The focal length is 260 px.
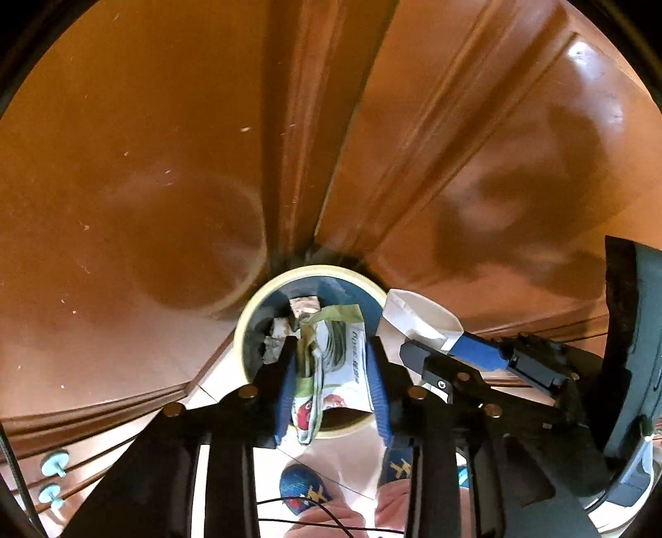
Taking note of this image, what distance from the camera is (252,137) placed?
4.60 inches

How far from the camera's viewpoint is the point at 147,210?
88 mm

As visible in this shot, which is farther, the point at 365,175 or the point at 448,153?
the point at 365,175

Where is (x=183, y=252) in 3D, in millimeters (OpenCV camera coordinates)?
(-89, -17, 136)

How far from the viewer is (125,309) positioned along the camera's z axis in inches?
4.37

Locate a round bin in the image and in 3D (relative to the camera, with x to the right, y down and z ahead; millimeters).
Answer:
(265,298), at (-86, 25, 335)

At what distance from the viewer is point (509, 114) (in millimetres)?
101

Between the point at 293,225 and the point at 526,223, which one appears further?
the point at 293,225

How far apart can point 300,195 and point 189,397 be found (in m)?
0.422

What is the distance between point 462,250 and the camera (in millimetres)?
222

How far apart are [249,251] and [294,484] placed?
1.648 ft

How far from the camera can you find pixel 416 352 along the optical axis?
13.2 cm

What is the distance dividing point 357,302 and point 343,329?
0.277 metres

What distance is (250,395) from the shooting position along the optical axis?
76mm

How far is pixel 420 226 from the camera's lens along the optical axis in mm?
240

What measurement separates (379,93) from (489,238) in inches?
5.92

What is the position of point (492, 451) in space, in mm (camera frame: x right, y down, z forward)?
(46, 48, 48)

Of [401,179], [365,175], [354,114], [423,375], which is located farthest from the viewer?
[365,175]
